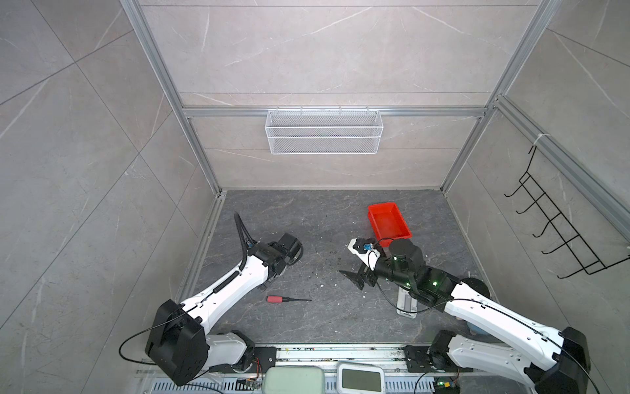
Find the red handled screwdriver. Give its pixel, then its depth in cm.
(270, 299), 85.8 cm
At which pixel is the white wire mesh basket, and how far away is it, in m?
(353, 132), 0.912 m
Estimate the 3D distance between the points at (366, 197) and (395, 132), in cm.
33.7
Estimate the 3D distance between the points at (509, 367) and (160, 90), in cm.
126.7
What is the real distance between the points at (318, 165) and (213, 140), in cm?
48.6
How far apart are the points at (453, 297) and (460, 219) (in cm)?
79.7
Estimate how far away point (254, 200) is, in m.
1.20
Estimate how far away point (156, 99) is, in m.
0.82
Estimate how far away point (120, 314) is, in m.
0.68
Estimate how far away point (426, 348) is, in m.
0.77
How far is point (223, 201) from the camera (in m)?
1.20
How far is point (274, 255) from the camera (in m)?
0.58
